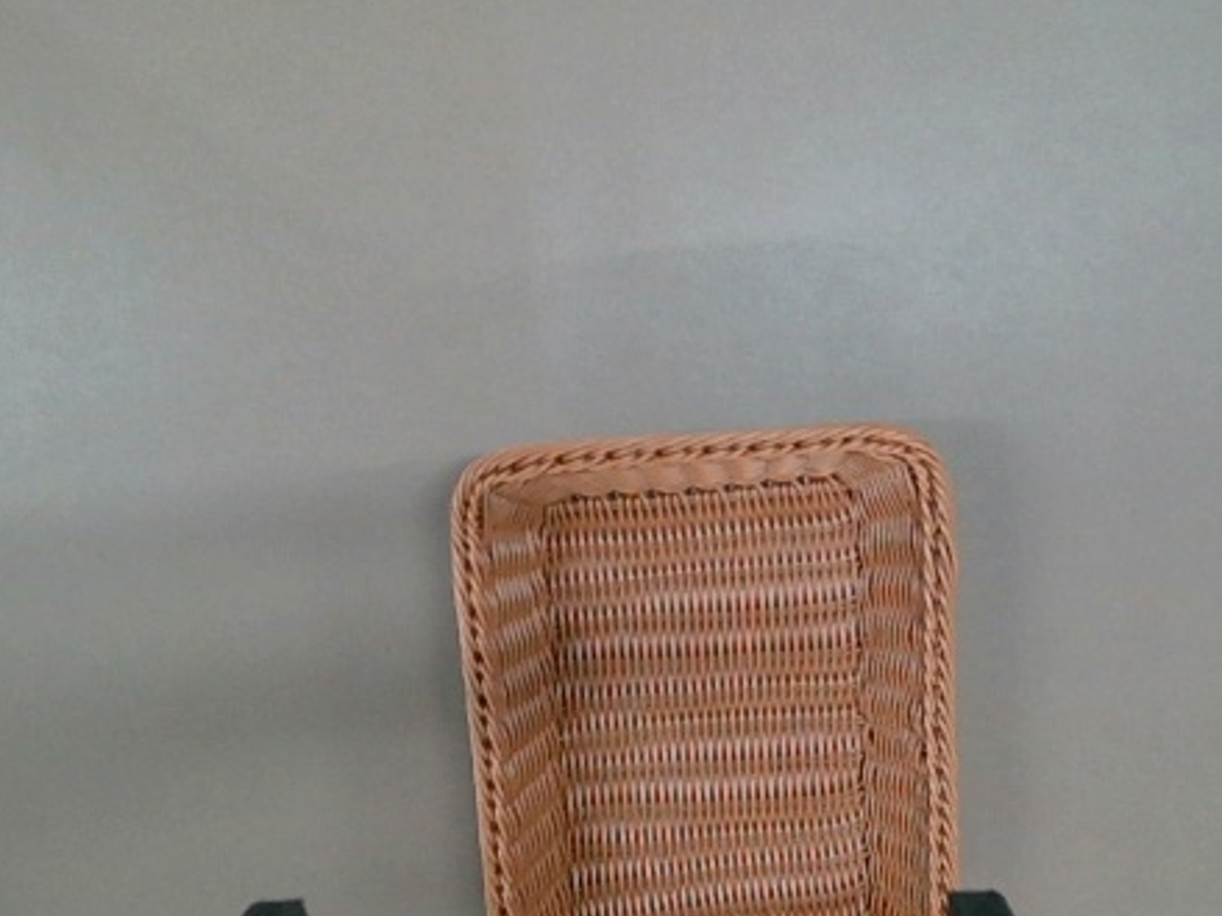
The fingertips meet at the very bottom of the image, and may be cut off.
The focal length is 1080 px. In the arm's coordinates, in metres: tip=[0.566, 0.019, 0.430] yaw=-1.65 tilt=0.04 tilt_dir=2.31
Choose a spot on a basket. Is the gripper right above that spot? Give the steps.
Basket: pixel (705, 616)
Where the gripper would land: (697, 519)
Offset right in the image ≈ 0.004 m
Offset up in the image ≈ -0.053 m
Image right, in the arm's axes = (cos(yaw), sin(yaw)) = (cos(-1.65), sin(-1.65)) = (-0.079, -0.997)
Image up, in the arm's axes = (-sin(yaw), cos(yaw)) = (0.997, -0.079)
Move = offset right × image right + offset up × image up = 0.004 × (-0.079, -0.997) + (-0.053) × (0.997, -0.079) = (-0.053, 0.000) m
Goal = tip + move = (0.566, 0.019) + (-0.053, 0.000) = (0.513, 0.019) m
Distance to move = √((-0.053)² + 0.000²) = 0.053 m
Lined up (within 0.02 m)? 0.053 ≥ 0.02, so no
